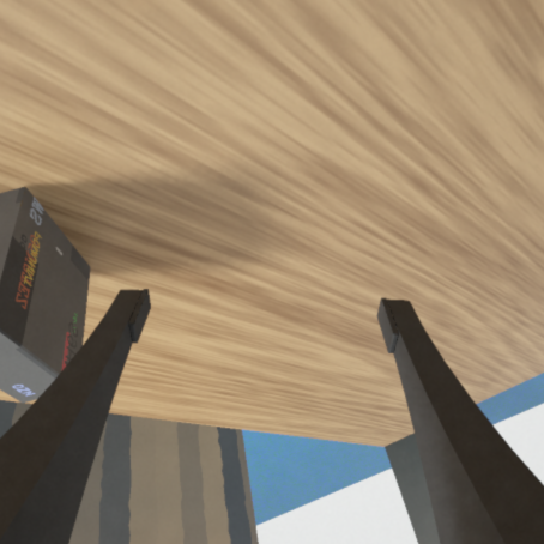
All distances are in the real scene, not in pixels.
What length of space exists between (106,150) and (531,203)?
0.902ft

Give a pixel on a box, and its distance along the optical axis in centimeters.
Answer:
(10, 296), 17.9 centimeters

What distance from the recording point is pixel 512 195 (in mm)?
292

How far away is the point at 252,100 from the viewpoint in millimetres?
203

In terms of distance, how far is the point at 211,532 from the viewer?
802mm

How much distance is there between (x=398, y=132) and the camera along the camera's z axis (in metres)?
0.234

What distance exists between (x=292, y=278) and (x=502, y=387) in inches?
16.74

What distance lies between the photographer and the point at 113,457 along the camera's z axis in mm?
761

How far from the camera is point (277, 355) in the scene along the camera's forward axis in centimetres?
40.2

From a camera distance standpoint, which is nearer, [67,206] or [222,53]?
[222,53]

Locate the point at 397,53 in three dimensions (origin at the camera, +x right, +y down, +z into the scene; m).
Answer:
(0.057, -0.100, 0.199)

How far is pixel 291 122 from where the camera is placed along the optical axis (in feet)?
0.710

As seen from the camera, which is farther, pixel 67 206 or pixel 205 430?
pixel 205 430

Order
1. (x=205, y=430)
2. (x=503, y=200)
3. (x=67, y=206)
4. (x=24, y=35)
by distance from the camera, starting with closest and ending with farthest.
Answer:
(x=24, y=35) → (x=67, y=206) → (x=503, y=200) → (x=205, y=430)

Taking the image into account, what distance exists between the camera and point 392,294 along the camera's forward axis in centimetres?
35.8

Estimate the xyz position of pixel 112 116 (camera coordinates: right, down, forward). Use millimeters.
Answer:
(-73, -71, 195)

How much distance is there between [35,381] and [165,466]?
2.286ft

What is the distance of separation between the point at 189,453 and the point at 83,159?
2.568ft
